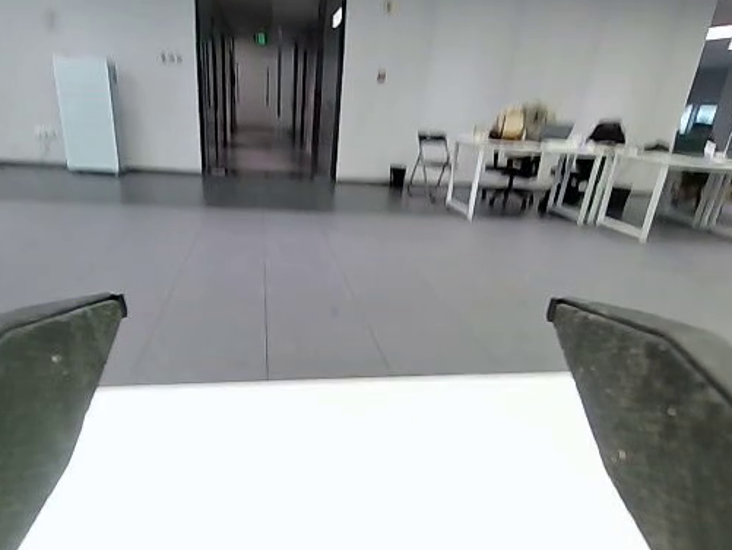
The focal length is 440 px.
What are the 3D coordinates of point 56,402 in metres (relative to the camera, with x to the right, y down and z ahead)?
(-0.056, 0.023, 0.077)

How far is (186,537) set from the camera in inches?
10.91

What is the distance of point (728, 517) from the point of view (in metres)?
0.064

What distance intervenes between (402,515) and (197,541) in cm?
13.7

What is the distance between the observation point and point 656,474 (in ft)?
0.239

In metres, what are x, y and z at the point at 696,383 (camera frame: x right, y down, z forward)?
(0.048, 0.016, 0.067)

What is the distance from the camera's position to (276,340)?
163.7 cm

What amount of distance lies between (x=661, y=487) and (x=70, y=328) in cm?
10.6

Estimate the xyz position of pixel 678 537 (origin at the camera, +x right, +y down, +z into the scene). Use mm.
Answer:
(48, 40, 71)

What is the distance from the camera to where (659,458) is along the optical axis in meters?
0.073

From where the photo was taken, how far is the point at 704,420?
6.6 cm

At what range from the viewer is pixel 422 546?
0.293 m

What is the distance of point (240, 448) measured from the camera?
34.4 cm

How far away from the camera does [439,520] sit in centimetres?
31.3
